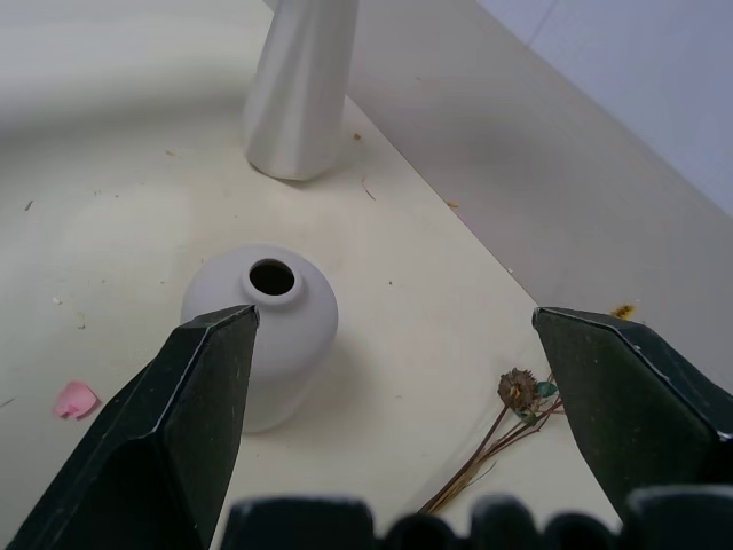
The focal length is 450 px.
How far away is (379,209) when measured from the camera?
0.404 meters

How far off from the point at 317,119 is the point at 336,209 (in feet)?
0.268

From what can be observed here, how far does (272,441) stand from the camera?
0.833ft

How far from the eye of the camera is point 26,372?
0.230 meters

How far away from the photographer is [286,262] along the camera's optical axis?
20.3cm

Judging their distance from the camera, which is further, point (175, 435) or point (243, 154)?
point (243, 154)

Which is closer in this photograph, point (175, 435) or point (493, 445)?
point (175, 435)

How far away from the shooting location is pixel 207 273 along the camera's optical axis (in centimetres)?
20.1

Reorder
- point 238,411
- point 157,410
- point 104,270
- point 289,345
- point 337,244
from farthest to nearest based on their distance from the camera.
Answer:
point 337,244, point 104,270, point 289,345, point 238,411, point 157,410

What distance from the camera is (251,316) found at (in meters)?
0.100

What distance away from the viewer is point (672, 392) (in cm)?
6.3

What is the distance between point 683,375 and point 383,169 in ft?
1.286

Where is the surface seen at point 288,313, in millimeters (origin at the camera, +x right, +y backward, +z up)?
(-32, -193, -17)

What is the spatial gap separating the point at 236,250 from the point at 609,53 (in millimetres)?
570

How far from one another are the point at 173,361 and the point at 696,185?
0.664 metres

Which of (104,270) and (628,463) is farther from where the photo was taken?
(104,270)

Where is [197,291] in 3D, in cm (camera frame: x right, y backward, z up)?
(-7.2, -19.6, -0.8)

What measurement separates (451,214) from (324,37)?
0.211m

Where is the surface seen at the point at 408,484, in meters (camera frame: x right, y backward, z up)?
(0.028, -0.269, -0.125)

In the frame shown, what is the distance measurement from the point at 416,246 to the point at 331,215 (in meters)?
0.078

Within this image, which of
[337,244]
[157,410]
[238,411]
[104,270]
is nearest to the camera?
[157,410]

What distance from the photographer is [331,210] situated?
38.2 cm

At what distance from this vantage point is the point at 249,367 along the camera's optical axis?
3.93 inches
